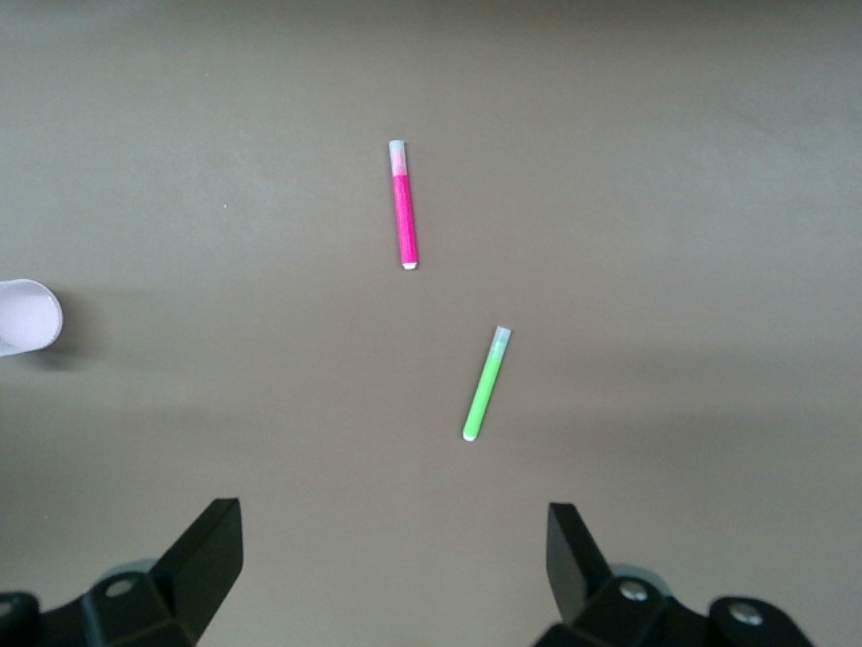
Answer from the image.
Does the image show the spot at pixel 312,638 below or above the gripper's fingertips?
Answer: below
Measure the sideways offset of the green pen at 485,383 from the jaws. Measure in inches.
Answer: right 2.8
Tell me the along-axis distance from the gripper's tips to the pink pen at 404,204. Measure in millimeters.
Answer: 400
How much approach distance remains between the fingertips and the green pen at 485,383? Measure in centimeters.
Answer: 40.5
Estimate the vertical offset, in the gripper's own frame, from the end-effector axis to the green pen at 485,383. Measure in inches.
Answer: down 2.0
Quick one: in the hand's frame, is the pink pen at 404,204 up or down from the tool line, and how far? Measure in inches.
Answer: up 5.6
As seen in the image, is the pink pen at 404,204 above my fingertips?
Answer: yes
